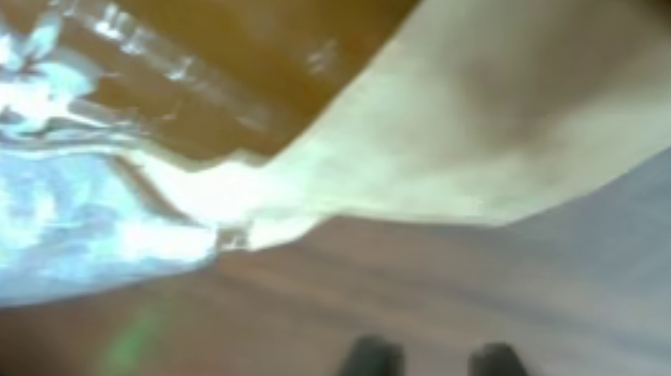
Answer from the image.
| depth to point (77, 362) | 0.311m |
| depth to point (568, 250) | 0.135m |
| depth to point (550, 262) | 0.140m |
| depth to point (359, 107) | 0.109m |
| depth to point (324, 184) | 0.121m |
| depth to point (298, 95) | 0.111m |
| depth of point (491, 8) | 0.096m |
